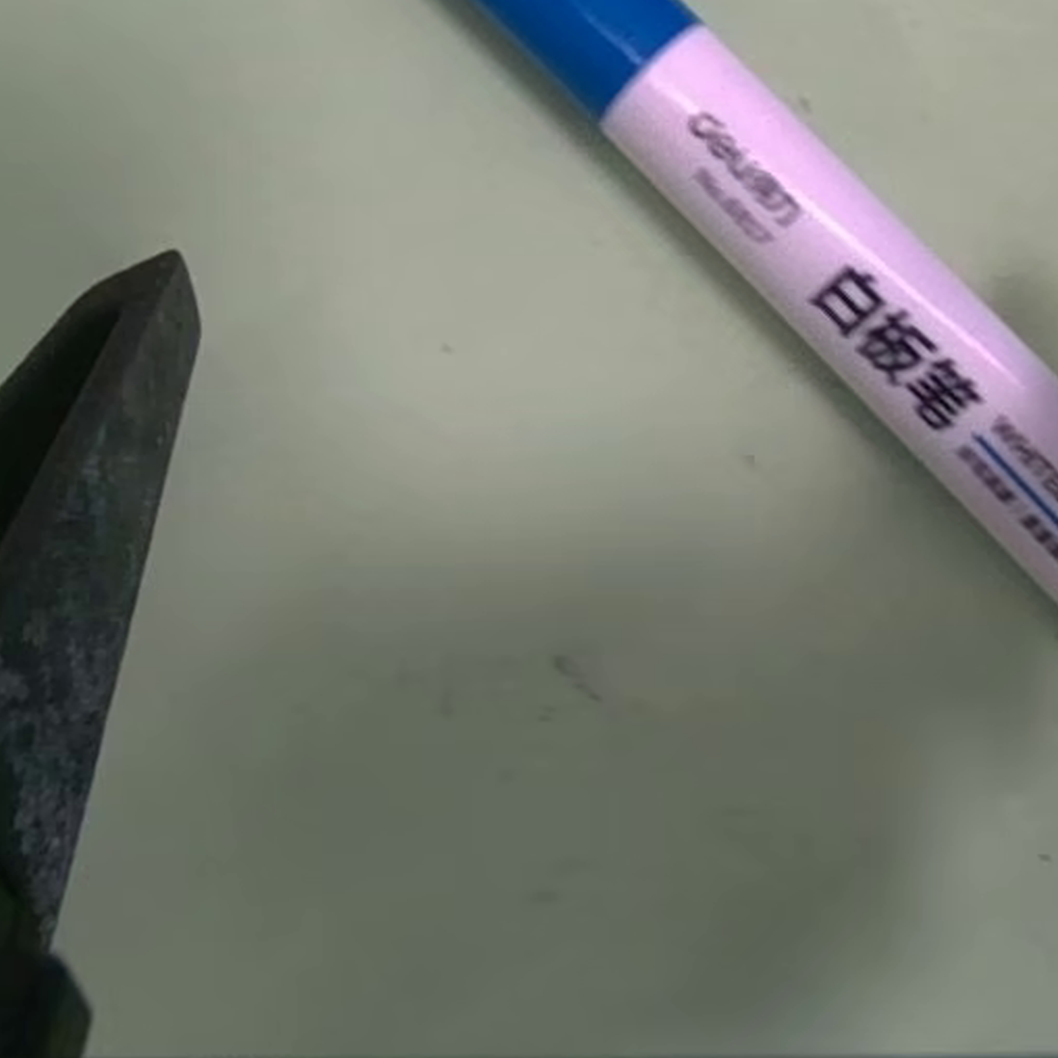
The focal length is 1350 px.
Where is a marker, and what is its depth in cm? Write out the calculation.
Location: (998, 429)
Endpoints: (837, 374), (947, 269)
Size in the image = sqrt((947 - 837)^2 + (374 - 269)^2) = 152 px
True size ≈ 1.5 cm
Distance = focal length * true size / size in the image = 1350 * 1.5 / 152 = 13.3 cm
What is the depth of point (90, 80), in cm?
15.1
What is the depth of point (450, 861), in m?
0.14
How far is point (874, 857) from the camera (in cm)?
14.4
